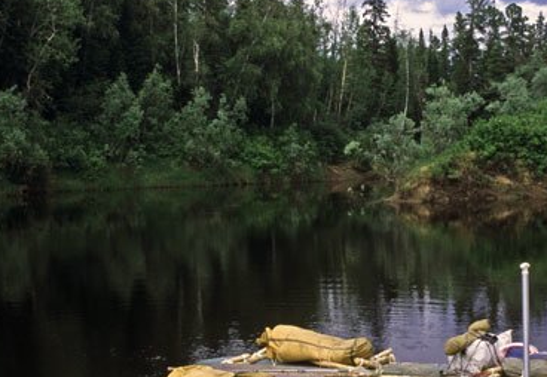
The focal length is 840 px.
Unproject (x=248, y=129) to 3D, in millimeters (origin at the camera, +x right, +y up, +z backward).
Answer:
(-1972, 4922, -71725)

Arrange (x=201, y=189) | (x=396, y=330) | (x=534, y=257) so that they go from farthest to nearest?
(x=201, y=189)
(x=534, y=257)
(x=396, y=330)

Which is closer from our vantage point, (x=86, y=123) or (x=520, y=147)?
(x=520, y=147)

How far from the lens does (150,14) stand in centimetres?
6985

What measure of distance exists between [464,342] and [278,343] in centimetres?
263

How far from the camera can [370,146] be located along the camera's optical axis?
74.4 m

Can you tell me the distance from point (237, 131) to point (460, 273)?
46476mm

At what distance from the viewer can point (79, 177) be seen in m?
58.5

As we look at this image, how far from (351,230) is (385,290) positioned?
13341mm

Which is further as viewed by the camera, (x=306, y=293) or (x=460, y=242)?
(x=460, y=242)

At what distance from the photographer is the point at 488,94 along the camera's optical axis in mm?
75362

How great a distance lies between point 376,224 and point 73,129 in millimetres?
30674

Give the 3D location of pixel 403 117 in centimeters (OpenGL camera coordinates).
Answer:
(810, 439, -5171)

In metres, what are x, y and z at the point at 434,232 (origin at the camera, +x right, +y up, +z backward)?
(6.20, -1.69, -31.70)

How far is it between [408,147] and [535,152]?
9148mm

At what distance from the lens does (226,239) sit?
3021cm

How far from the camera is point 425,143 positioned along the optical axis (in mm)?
50994

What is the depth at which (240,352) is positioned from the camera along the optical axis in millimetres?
13798

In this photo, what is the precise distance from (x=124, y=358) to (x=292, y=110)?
60469 millimetres

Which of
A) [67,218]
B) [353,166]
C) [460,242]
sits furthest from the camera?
[353,166]

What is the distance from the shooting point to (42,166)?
2098 inches

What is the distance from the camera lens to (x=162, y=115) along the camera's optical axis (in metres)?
63.6

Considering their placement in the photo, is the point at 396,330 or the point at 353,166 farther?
the point at 353,166
